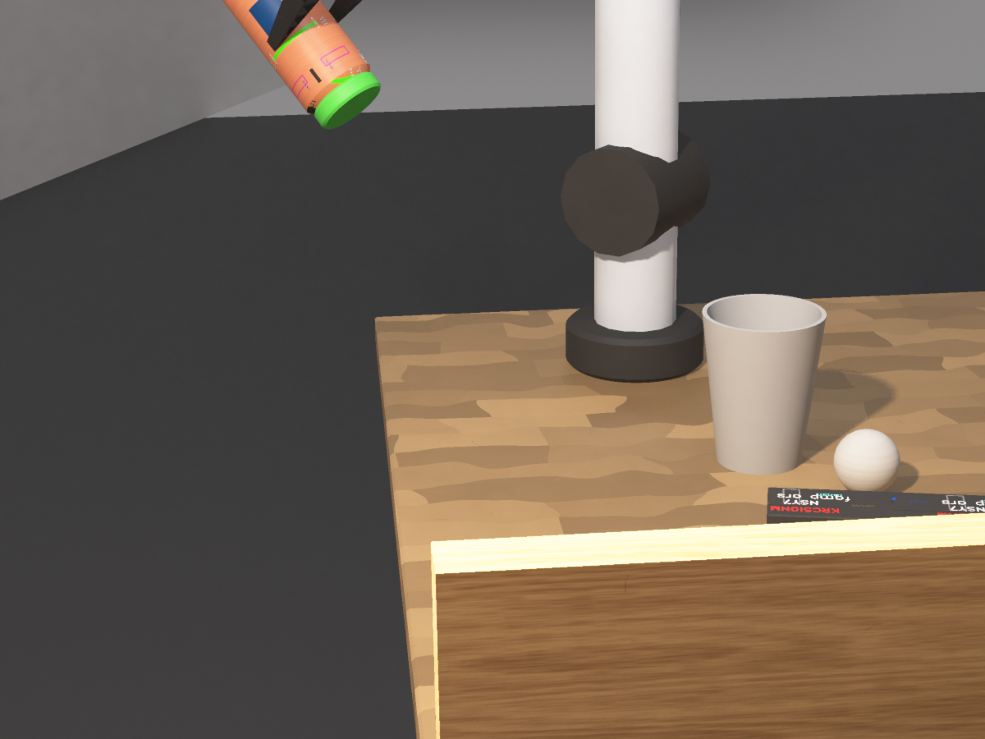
distance camera to the ball at column 867, row 461 ... 1.21 metres
distance camera to the cup at column 762, row 378 ... 1.24 metres
distance camera to the jar at column 313, row 61 ... 1.53 metres
distance camera to pixel column 618, row 177 ... 1.40 metres
distance camera to pixel column 881, row 641 ... 0.52 metres
distance camera to pixel column 653, row 239 ... 1.42 metres
